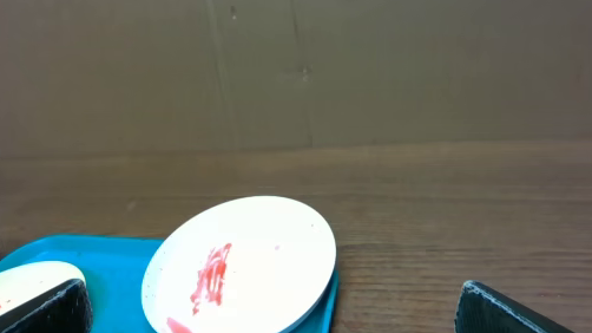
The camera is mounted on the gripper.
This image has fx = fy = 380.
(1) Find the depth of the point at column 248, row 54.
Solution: about 61.8 cm
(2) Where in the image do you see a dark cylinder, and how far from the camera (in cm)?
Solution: no dark cylinder visible
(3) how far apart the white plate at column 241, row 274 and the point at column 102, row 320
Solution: about 13.8 cm
